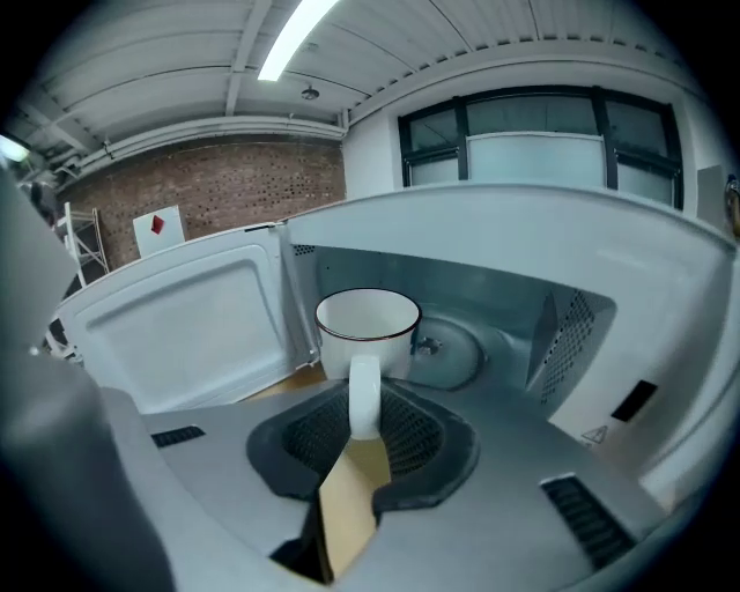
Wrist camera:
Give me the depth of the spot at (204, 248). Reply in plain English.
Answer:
The camera is 0.17 metres from the spot at (204, 248).
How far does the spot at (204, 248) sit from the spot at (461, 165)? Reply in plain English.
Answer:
I get 2.72 metres.
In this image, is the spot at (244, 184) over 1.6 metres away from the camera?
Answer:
yes
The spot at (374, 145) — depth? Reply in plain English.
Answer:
Approximately 2.32 metres.
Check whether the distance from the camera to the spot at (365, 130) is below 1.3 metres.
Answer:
no
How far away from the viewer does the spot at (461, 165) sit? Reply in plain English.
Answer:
1.81 metres or so.
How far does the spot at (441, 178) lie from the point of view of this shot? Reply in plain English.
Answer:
Around 2.13 metres.
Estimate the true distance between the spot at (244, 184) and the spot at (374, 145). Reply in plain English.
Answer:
Close to 2.08 metres.
